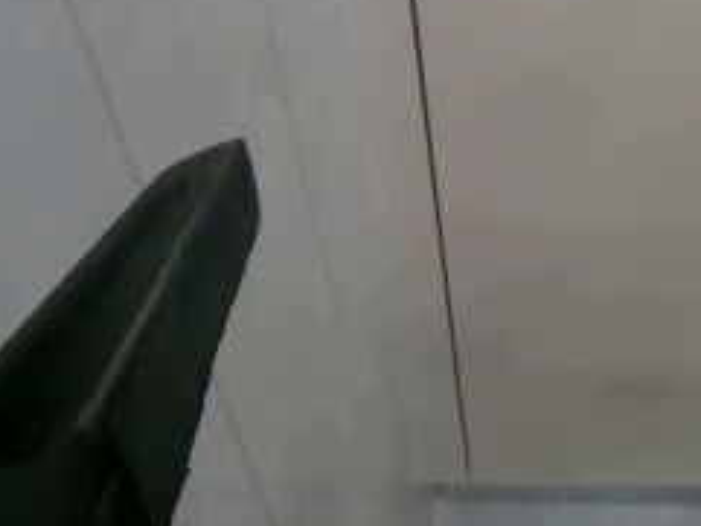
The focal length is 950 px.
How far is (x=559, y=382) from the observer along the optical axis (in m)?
0.65

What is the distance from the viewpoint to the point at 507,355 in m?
0.63

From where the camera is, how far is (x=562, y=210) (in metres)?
0.54

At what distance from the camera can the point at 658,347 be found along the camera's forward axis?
23.72 inches

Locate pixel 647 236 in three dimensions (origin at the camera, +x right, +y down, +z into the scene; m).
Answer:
(0.173, -0.015, 0.537)

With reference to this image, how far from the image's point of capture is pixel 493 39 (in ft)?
1.52

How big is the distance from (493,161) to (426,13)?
9.7cm

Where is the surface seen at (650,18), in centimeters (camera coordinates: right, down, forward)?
(14.4, -11.8, 43.9)

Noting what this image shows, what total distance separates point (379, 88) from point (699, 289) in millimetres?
233

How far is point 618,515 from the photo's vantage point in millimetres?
727

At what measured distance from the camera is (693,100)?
46.5 centimetres

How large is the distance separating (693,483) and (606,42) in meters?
0.41

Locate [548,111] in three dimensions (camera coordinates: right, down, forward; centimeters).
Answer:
(10.4, -7.9, 48.8)

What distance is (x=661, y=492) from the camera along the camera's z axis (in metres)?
0.73

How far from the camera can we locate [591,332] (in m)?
0.60
